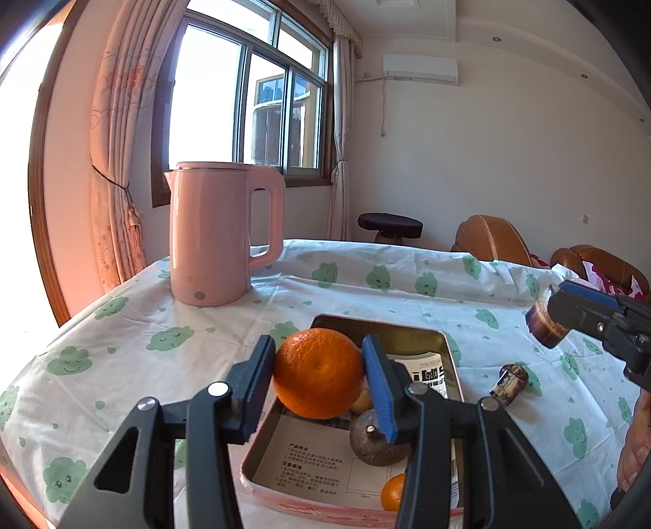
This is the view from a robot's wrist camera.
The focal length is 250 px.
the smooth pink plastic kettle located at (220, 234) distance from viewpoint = 0.333 m
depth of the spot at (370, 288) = 0.426 m
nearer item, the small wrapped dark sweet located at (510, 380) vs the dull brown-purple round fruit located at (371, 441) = the dull brown-purple round fruit
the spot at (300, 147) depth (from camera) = 1.923 m
